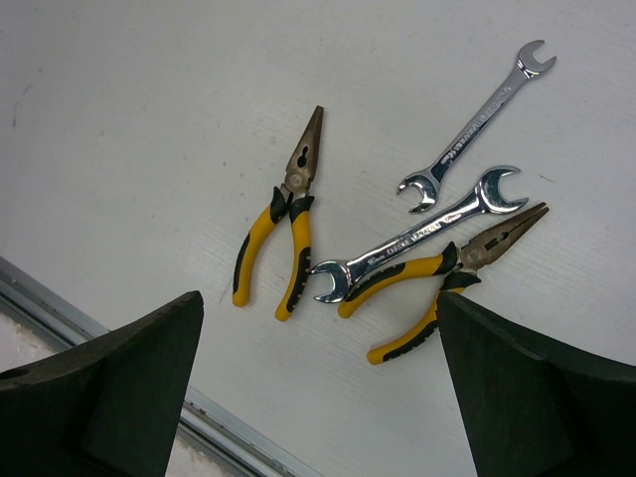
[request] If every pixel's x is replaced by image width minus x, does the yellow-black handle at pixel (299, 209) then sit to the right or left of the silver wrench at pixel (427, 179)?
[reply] Right.
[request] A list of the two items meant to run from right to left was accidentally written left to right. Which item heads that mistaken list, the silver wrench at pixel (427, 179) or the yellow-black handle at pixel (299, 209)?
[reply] The yellow-black handle.
